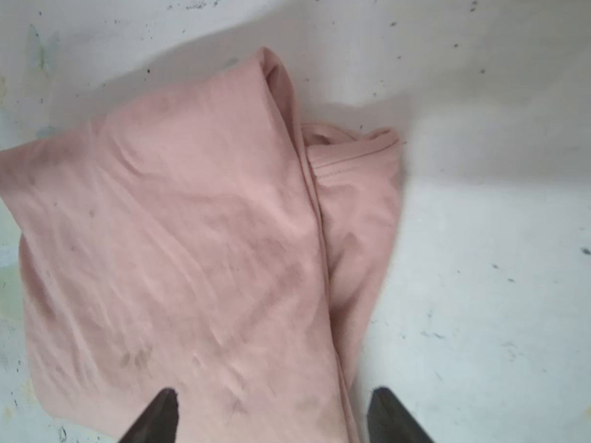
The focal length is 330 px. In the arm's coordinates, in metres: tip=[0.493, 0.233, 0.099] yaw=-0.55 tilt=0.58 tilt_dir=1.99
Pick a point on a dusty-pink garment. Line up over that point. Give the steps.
Dusty-pink garment: at (206, 218)
Where the gripper would land: (351, 297)
Offset right in the image ≈ -0.077 m
Offset up in the image ≈ 0.037 m
Image right, in the arm's axes = (cos(yaw), sin(yaw)) = (cos(-0.55), sin(-0.55)) = (0.853, -0.523)
Image up, in the arm's axes = (-sin(yaw), cos(yaw)) = (0.523, 0.853)
Move = offset right × image right + offset up × image up = -0.077 × (0.853, -0.523) + 0.037 × (0.523, 0.853) = (-0.046, 0.072) m
Target = tip + move = (0.493, 0.233) + (-0.046, 0.072) = (0.447, 0.305) m
Length of the move = √((-0.046)² + 0.072²) = 0.085 m
Lined up before the move (within 0.02 m)? 0.085 ≥ 0.02, so no
